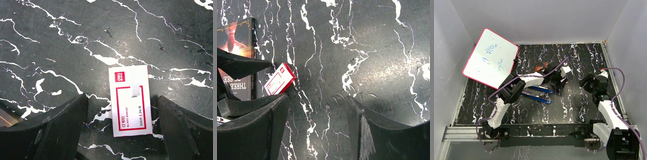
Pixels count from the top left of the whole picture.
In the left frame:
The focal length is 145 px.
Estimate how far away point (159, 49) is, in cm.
15.5
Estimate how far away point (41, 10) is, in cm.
15.7
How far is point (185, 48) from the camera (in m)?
0.155
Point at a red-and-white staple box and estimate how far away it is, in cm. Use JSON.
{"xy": [131, 116], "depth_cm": 14.1}
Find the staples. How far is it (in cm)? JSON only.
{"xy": [136, 86], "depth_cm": 14.3}
